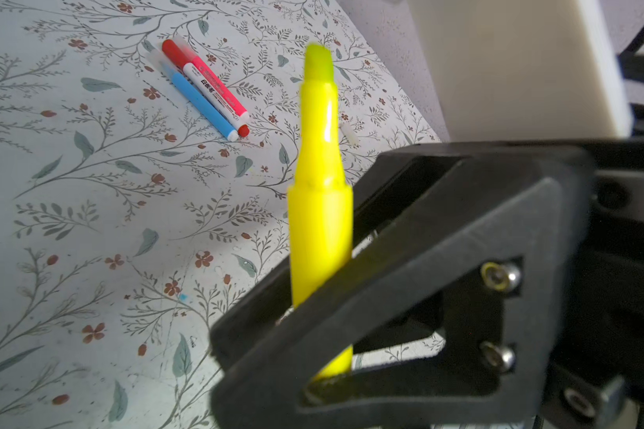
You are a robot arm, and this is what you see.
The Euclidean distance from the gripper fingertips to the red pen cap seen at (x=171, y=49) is 16in.
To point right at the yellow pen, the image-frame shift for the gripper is up.
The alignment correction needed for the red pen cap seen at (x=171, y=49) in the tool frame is 8in left and 5in up.
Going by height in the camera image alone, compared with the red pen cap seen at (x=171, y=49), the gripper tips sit lower.
